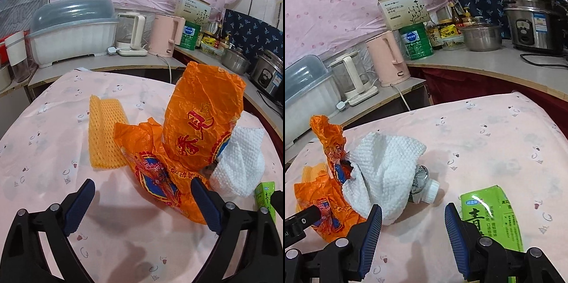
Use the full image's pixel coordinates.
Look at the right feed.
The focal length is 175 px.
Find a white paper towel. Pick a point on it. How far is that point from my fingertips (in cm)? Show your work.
Where the fingertips would meet: pixel (415, 214), depth: about 12.9 cm
White paper towel: pixel (384, 171), depth: about 16.9 cm
Forward = object depth - fingertip depth = 16.9 - 12.9 = 4.0 cm
Right of the fingertips: about -2.9 cm
Down from the fingertips: about -3.1 cm
Straight-line distance = sqrt(forward^2 + right^2 + down^2) = sqrt(4.0^2 + (-2.9)^2 + (-3.1)^2) = 5.8 cm
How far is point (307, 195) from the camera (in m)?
0.239
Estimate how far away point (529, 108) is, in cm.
26.6
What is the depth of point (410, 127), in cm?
34.1
